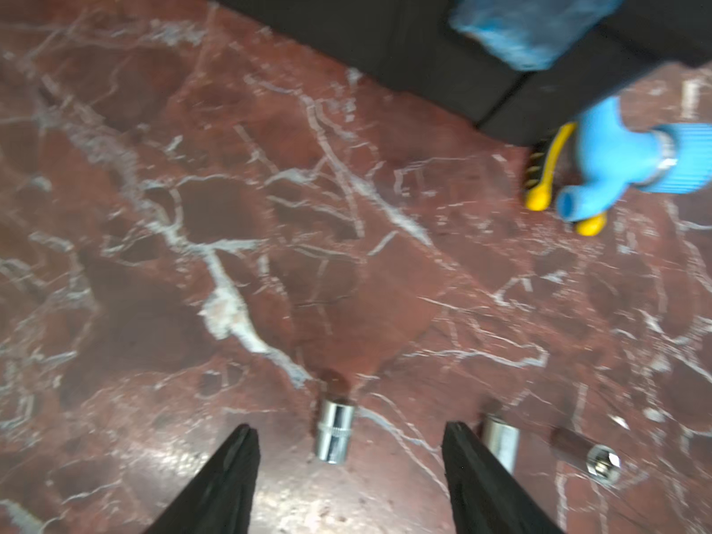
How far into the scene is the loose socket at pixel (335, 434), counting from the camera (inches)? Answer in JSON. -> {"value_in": 5.9}
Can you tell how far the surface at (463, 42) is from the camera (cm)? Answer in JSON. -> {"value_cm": 14.1}
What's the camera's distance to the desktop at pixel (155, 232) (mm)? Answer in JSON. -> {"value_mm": 156}
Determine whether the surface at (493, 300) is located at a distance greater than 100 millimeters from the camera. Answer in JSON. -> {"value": true}
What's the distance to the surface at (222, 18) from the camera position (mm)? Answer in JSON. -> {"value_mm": 178}
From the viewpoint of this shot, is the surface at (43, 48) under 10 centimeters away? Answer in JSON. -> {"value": false}
